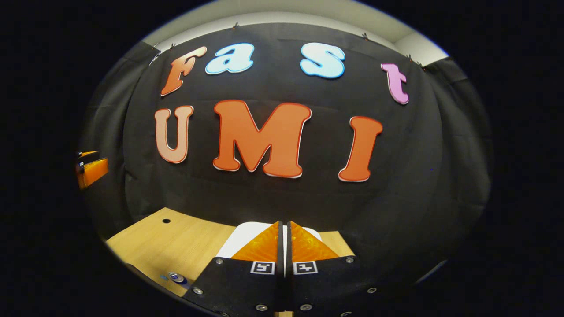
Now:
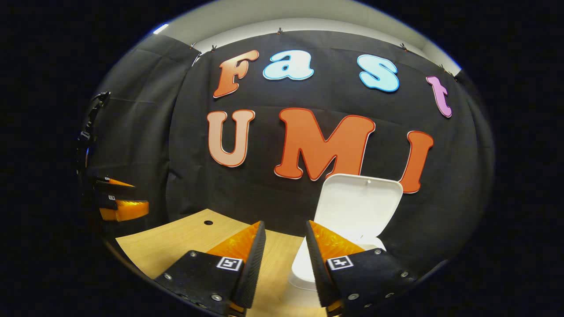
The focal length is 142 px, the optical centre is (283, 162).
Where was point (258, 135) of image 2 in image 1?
[198, 129]
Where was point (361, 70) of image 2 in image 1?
[303, 58]
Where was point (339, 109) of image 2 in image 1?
[274, 98]
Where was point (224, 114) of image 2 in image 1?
[168, 111]
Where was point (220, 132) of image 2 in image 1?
[165, 129]
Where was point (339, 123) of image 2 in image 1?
[272, 112]
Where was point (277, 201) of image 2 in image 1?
[221, 194]
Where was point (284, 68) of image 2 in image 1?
[226, 61]
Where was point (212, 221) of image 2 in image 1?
[170, 219]
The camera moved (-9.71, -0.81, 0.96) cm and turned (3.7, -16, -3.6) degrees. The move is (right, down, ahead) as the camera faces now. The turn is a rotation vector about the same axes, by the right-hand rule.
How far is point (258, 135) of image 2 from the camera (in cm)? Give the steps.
Match in image 1: (198, 129)
Lens distortion: too large to triangulate
Estimated depth ≈ 59.4 cm
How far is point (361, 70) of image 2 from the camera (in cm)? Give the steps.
Match in image 1: (303, 58)
Lens distortion: too large to triangulate
Estimated depth ≈ 41.2 cm
